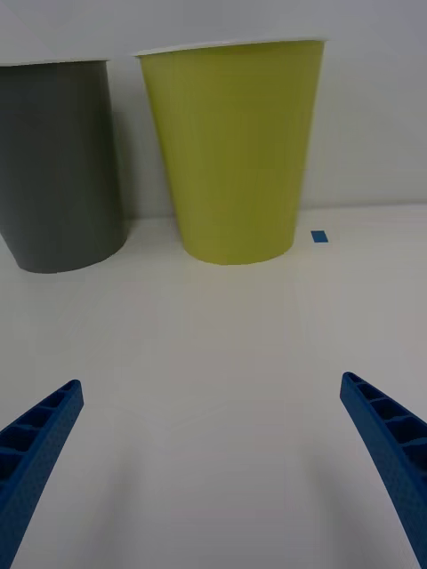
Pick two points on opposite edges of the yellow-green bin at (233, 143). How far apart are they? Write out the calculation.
Real size ≈ 22.5 cm
Opposite edges: (230, 44), (246, 262)
Size in pixels = √((246 − 230)² + (262 − 44)²) = 219 px
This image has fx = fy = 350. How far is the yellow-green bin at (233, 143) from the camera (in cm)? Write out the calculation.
Distance from the camera = focal length × real size ÷ size in pixels = 350 × 22.5 ÷ 219 = 36.0 cm
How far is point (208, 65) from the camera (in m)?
0.305
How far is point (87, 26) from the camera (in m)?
0.443
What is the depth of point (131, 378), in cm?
28.8
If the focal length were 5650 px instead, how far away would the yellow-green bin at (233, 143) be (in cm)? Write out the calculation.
Distance from the camera = focal length × real size ÷ size in pixels = 5650 × 22.5 ÷ 219 = 580.5 cm
